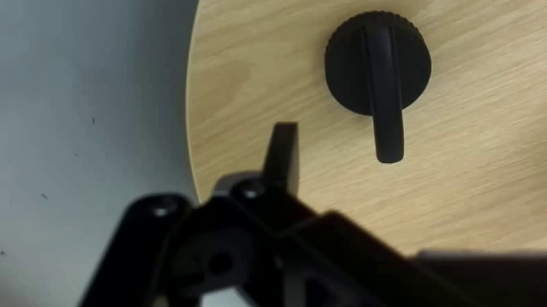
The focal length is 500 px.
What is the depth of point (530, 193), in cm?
40.2
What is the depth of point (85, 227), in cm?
36.7
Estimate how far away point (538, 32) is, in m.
0.33
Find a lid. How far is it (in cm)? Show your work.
Pixel: (346, 66)
Endpoints: (346, 109), (428, 51)
Size in the image = √((428 − 346)² + (109 − 51)²) = 100 px
Real size ≈ 6.5 cm
Distance from the camera = focal length × real size ÷ size in the image = 500 × 6.5 ÷ 100 = 32.5 cm
